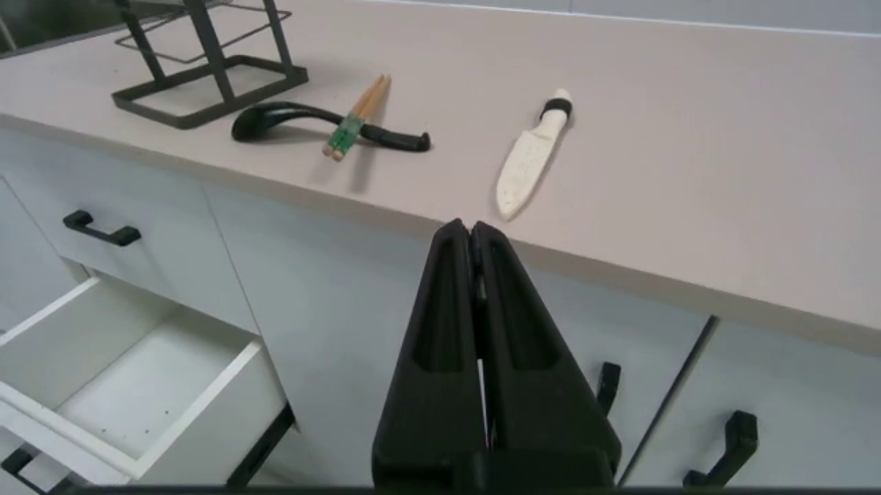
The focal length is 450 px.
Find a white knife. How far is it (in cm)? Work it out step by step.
Pixel: (532, 156)
Endpoints: (515, 144), (549, 161)
Size in the image = √((549 - 515)² + (161 - 144)²) = 38 px
True size ≈ 2.9 cm
Depth = focal length · true size / size in the image = 450 · 2.9 / 38 = 34.3 cm
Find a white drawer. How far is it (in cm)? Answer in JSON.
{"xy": [124, 378], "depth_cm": 67.7}
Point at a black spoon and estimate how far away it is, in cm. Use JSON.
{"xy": [253, 124], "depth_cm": 35.6}
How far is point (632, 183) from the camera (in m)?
0.312
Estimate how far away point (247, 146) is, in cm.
36.4
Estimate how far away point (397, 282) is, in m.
0.351
